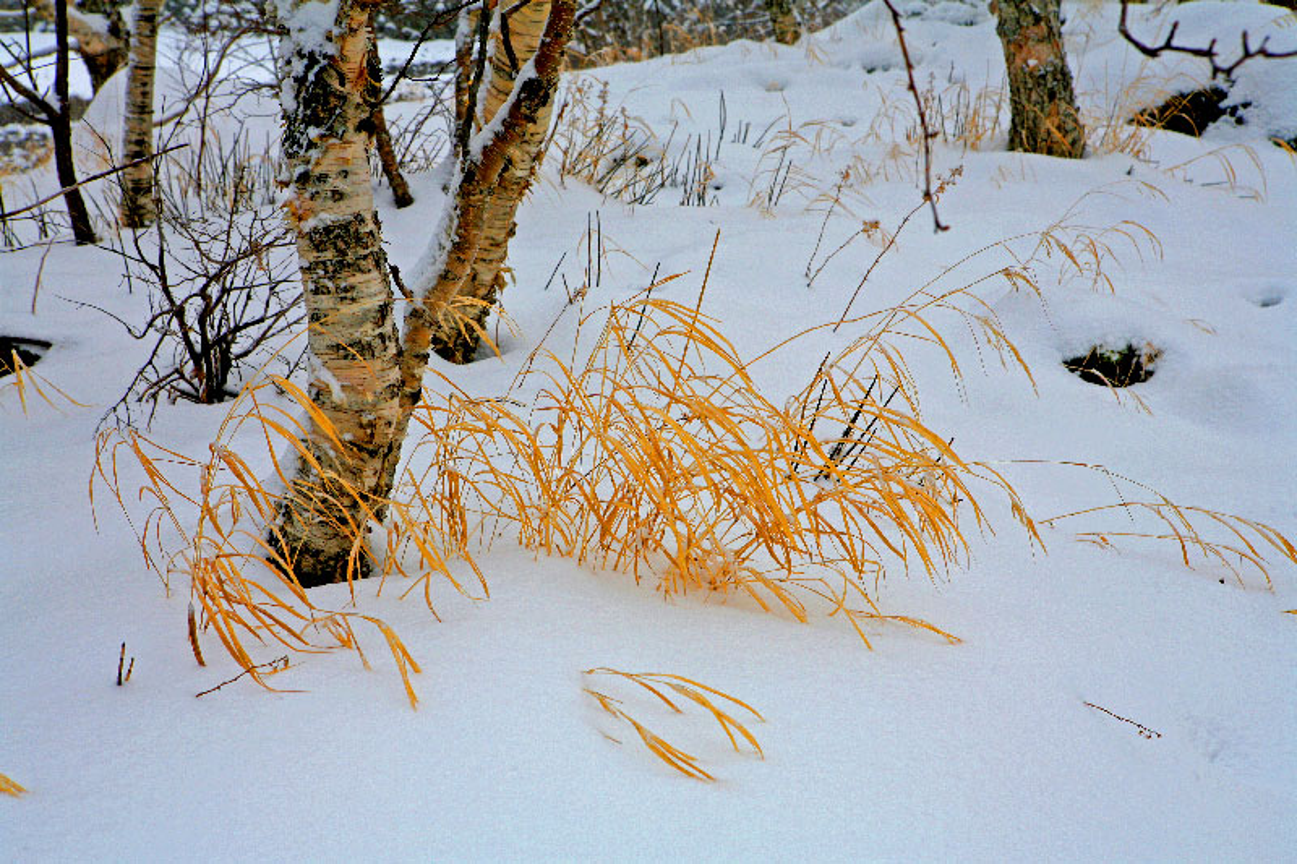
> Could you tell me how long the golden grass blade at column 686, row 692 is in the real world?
201 millimeters.
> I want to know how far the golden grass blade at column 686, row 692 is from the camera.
1034 millimeters.
